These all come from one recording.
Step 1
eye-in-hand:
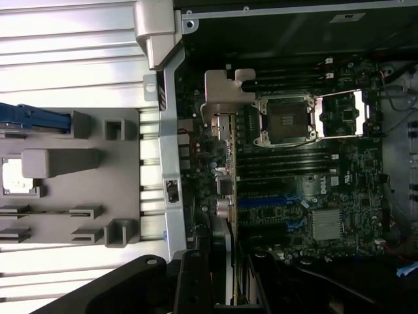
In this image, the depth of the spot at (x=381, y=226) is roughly 15.0 inches.
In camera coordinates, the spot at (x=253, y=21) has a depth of 9.4 inches.
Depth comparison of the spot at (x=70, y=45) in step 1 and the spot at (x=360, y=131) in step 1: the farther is the spot at (x=70, y=45) in step 1.
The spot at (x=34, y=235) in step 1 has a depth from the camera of 15.4 inches.
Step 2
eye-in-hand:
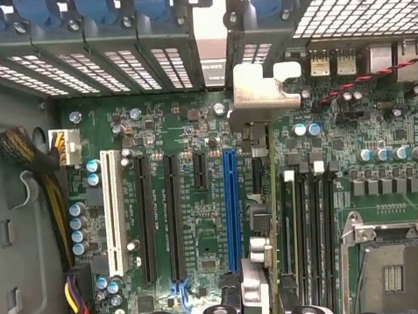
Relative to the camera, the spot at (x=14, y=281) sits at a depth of 7.6 inches.
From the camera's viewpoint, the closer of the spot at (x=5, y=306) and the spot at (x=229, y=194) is the spot at (x=5, y=306).
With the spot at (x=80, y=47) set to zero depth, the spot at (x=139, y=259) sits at 3.9 inches.
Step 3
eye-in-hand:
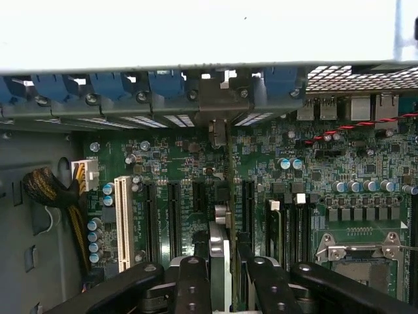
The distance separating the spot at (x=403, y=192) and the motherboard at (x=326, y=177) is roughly 2.6 inches.
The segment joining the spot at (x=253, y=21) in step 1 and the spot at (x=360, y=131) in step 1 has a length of 7.9 inches.
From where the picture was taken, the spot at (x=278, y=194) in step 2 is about 9.5 inches away.
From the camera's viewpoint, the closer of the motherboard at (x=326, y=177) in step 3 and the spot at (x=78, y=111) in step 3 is the spot at (x=78, y=111) in step 3.
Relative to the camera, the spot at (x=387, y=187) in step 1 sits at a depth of 14.8 inches.
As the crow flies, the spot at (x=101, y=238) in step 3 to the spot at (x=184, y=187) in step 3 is 3.3 inches.
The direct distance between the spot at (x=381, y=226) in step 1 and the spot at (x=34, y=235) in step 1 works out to 20.7 inches.
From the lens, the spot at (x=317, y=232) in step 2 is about 9.4 inches away.
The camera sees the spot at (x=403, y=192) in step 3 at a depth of 8.5 inches.
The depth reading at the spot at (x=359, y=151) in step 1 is 15.0 inches.
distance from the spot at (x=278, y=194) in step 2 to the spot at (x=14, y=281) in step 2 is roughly 6.7 inches
